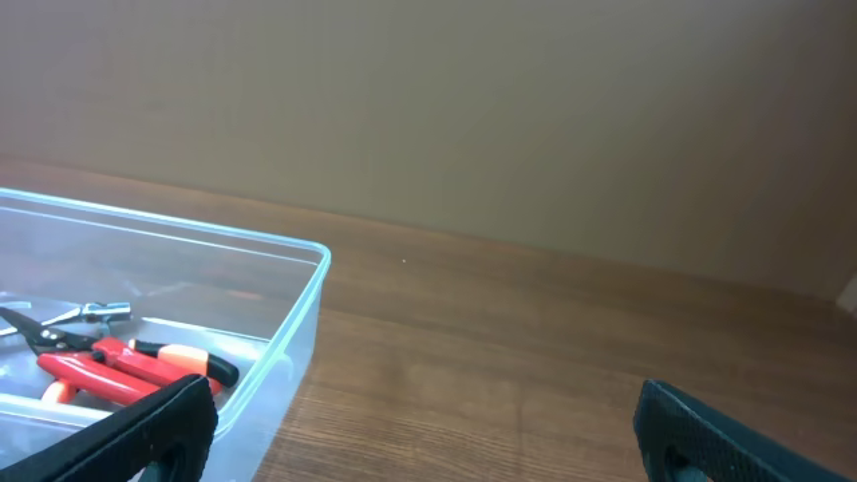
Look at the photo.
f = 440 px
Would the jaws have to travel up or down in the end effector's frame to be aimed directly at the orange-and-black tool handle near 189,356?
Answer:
down
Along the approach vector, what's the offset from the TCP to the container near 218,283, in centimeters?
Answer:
24.3
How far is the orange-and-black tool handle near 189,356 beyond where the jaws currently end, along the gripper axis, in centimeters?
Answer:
18.2
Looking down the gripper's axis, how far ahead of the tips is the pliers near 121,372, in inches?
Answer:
5.8
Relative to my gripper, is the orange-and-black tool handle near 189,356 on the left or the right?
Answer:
left
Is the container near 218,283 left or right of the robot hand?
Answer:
left
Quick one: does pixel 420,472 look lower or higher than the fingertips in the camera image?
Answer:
lower
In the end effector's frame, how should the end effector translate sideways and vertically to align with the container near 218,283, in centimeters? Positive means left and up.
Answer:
+17.5, -11.3
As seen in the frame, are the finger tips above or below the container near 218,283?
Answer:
below
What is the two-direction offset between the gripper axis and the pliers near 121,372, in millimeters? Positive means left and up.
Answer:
+200, -125
